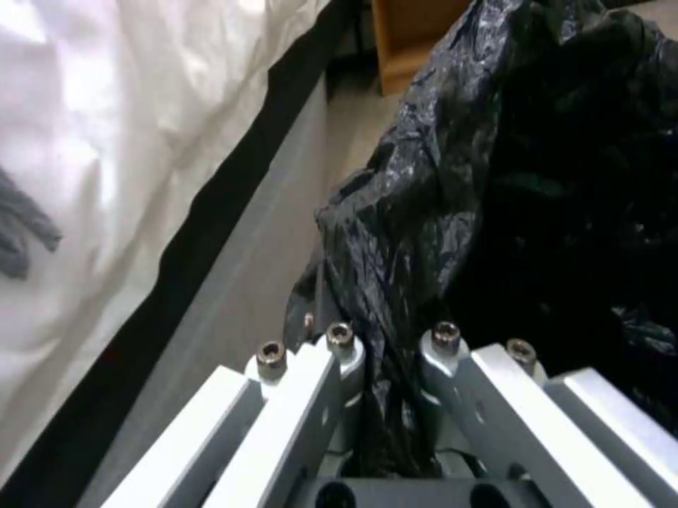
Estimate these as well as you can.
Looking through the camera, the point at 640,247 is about 17 cm away.
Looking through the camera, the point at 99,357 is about 30 cm away.
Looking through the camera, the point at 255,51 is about 46 cm away.
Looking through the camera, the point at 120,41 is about 29 cm away.
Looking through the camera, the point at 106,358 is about 31 cm away.
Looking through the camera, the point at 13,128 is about 22 cm away.
